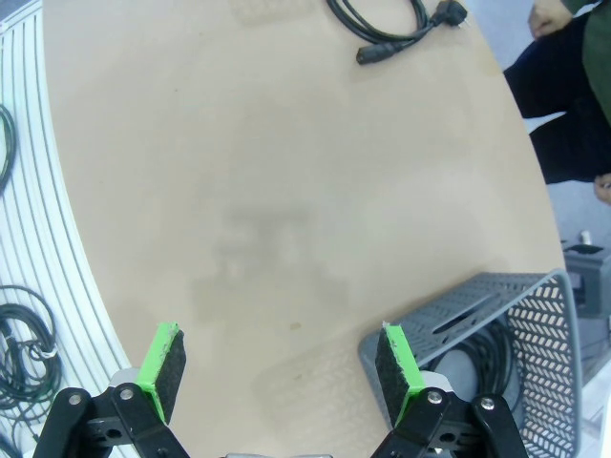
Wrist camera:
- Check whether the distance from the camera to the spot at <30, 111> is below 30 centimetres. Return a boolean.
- false
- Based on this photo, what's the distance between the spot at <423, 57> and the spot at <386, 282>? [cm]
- The distance is about 29.1 centimetres.
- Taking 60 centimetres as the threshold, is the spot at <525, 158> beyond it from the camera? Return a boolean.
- false
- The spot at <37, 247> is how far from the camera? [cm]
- Its depth is about 44.4 centimetres.
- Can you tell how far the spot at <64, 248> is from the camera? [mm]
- 451 millimetres from the camera.
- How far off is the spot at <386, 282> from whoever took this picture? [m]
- I'd estimate 0.380 metres.
